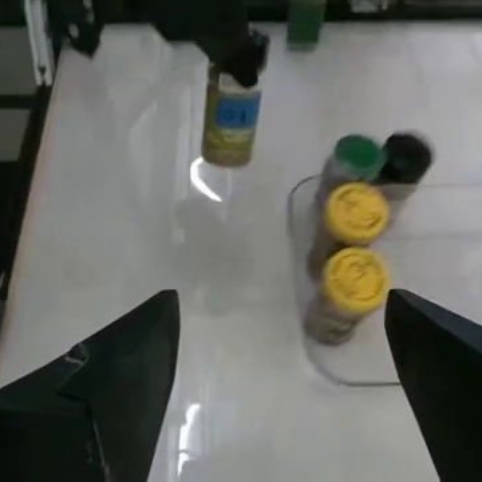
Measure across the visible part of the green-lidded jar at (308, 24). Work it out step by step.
True size ~ 4.4 cm
Edge pixels: (287, 23), (322, 25)
Apparent size = sqrt((322 - 287)**2 + (25 - 23)**2) = 35 px
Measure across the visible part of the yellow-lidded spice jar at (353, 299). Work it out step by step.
True size ~ 4.2 cm
Edge pixels: (320, 285), (375, 308)
Apparent size = sqrt((375 - 320)**2 + (308 - 285)**2) = 60 px
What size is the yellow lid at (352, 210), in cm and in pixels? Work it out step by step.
True size ~ 4.8 cm
Edge pixels: (334, 191), (377, 235)
Apparent size = sqrt((377 - 334)**2 + (235 - 191)**2) = 62 px
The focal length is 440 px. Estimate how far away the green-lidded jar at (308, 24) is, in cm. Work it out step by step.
Distance = focal length * true size / apparent size = 440 * 4.4 / 35 = 55.3 cm
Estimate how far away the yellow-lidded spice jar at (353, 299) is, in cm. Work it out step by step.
Distance = focal length * true size / apparent size = 440 * 4.2 / 60 = 30.8 cm
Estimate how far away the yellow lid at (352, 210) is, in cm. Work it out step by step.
Distance = focal length * true size / apparent size = 440 * 4.8 / 62 = 34.1 cm
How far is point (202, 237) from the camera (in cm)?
45.5
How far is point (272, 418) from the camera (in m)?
0.378
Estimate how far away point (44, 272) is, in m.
0.432
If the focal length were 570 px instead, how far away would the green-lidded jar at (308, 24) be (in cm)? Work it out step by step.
Distance = focal length * true size / apparent size = 570 * 4.4 / 35 = 71.7 cm
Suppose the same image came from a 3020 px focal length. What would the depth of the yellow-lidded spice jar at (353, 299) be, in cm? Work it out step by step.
Distance = focal length * true size / apparent size = 3020 * 4.2 / 60 = 211.4 cm
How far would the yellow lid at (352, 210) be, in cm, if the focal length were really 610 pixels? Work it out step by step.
Distance = focal length * true size / apparent size = 610 * 4.8 / 62 = 47.2 cm
